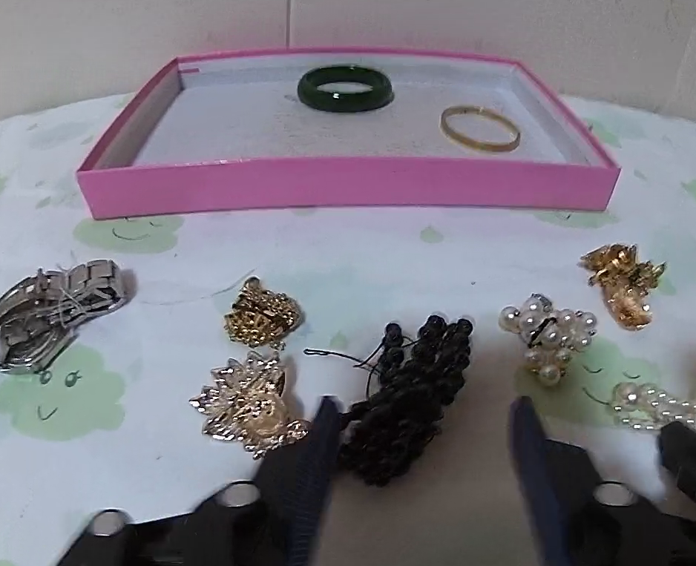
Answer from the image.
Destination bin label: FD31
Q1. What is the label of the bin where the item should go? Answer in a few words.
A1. FD31

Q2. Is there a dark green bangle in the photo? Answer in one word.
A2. Yes

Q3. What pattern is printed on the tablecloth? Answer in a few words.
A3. Green cloud-like shapes with smiling faces

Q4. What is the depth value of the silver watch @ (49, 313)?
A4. 6.4 inches

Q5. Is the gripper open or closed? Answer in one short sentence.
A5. The gripper is open.

